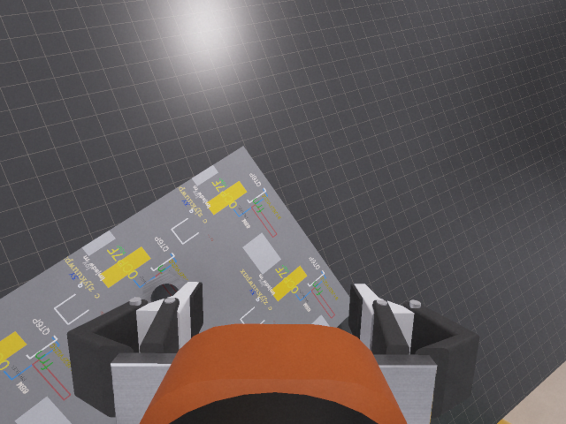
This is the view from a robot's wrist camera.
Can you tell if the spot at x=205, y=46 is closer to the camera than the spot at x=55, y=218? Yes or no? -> no
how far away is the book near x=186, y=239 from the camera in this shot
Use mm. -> 185 mm
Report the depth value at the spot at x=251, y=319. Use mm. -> 194 mm
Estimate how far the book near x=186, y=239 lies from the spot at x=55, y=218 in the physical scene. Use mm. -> 93 mm
